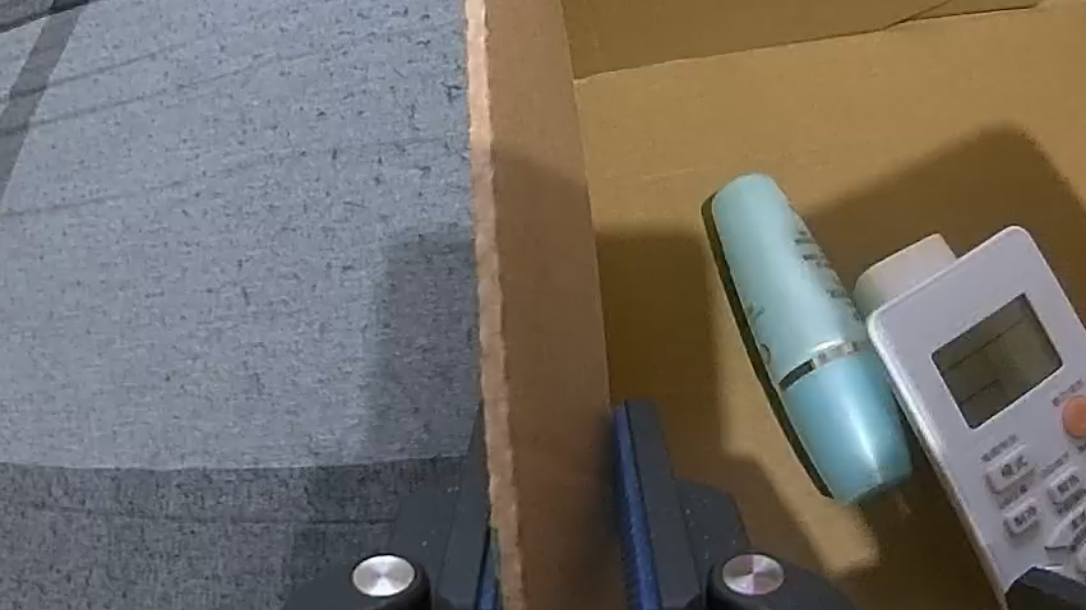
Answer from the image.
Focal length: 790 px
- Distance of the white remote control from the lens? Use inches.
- 5.7 inches
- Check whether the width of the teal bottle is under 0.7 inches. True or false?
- false
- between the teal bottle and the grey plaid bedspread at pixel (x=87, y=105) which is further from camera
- the grey plaid bedspread
